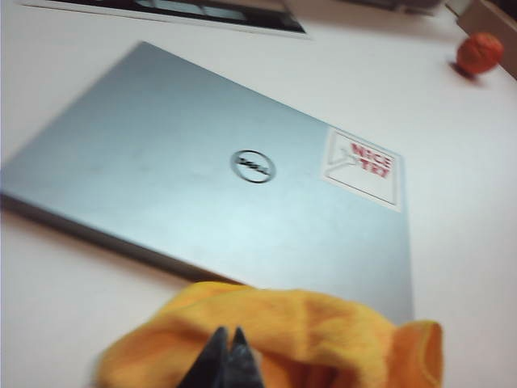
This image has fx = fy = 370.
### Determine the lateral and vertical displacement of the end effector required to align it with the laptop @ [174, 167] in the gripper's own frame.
It's 6.7 cm left and 4.6 cm down.

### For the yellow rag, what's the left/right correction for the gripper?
My estimate is 3.6 cm right.

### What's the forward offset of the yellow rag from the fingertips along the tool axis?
7.1 cm forward.

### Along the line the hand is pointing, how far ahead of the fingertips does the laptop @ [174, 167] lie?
Around 20.8 cm forward.

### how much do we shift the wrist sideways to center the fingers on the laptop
It comes to 6.7 cm left.

